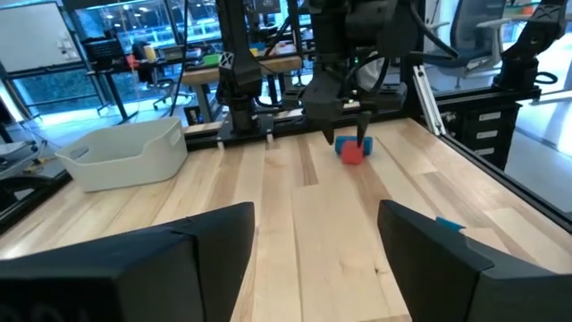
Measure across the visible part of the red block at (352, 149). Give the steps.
Real size ≈ 3.8 cm
Edge pixels: (352, 140), (352, 164)
Size in the image = 164 - 140 = 24 px
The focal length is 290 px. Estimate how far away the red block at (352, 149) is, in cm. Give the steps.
Depth = focal length · real size / size in the image = 290 · 3.8 / 24 = 45.9 cm
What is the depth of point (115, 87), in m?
3.71
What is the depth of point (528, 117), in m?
2.51
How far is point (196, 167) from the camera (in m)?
0.56
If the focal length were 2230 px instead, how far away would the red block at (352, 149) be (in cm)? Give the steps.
Depth = focal length · real size / size in the image = 2230 · 3.8 / 24 = 353.1 cm
